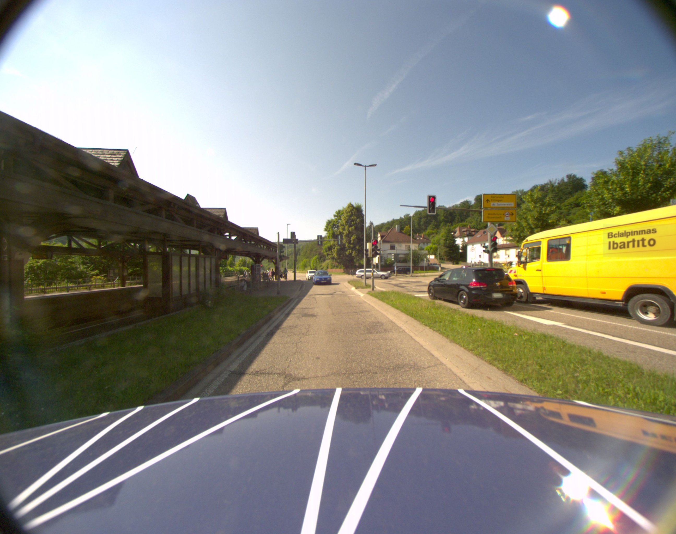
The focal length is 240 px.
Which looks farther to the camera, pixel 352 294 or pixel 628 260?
pixel 352 294

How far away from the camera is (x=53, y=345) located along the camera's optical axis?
11.3 ft

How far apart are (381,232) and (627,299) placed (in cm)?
6062

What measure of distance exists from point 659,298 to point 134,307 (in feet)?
74.3

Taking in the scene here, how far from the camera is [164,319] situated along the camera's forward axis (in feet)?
26.1

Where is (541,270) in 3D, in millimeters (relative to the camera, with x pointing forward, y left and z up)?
(8305, -7071, -42)

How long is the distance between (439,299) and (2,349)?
11019 mm

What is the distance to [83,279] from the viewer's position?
25.6m

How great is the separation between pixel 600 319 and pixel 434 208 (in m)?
11.0

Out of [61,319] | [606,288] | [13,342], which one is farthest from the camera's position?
[61,319]

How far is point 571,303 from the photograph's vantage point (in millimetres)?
7371

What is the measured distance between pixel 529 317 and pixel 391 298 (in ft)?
15.2

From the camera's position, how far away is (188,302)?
959cm

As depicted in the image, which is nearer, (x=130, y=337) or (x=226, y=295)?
(x=130, y=337)

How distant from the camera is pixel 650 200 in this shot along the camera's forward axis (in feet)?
42.4

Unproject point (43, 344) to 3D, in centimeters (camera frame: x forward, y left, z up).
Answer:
(333, 414, -104)

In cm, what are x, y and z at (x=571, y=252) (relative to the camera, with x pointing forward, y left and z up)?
(731, -714, 52)

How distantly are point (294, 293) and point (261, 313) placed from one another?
7.92 m

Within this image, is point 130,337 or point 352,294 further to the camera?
point 352,294

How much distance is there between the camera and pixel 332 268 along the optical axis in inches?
2857

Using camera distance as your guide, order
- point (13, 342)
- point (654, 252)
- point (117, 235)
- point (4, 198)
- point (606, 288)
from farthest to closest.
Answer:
point (117, 235)
point (606, 288)
point (654, 252)
point (4, 198)
point (13, 342)

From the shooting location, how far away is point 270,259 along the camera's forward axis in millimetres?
29918

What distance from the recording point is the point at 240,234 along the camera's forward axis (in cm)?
1980
